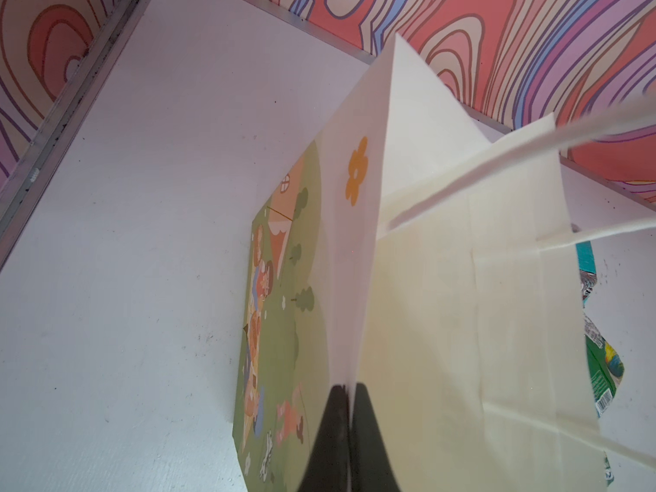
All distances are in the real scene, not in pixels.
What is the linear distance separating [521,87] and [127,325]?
63.0 cm

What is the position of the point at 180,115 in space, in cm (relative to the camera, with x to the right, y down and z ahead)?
(-17.8, -14.8, 35.9)

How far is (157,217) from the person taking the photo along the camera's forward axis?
33.1 centimetres

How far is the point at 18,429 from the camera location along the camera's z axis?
0.272 m

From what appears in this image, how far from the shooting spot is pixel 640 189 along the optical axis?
58.0 centimetres

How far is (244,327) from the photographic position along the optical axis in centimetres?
32.4

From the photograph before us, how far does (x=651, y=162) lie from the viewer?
1.697ft

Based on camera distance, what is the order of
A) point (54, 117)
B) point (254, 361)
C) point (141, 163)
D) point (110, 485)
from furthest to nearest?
point (54, 117) → point (141, 163) → point (110, 485) → point (254, 361)

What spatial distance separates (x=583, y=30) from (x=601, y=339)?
0.408 meters

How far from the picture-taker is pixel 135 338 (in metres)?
0.305

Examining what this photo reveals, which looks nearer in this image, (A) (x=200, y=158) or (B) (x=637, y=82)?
(A) (x=200, y=158)

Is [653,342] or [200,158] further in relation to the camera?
[653,342]

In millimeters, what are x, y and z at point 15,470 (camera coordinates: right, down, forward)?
(-267, 179, 267)

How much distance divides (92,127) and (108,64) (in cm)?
8.5

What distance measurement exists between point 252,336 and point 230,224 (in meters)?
0.152

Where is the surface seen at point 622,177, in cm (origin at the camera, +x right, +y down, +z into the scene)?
(60.9, -13.2, 56.5)

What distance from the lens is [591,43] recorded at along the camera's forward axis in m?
0.377

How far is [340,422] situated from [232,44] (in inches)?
17.93

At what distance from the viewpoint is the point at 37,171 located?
34.6 cm

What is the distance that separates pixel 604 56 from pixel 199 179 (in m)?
0.573

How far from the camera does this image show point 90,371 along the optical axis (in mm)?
291

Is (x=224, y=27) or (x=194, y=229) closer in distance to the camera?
(x=194, y=229)

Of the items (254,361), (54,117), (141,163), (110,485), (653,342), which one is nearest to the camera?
(254,361)
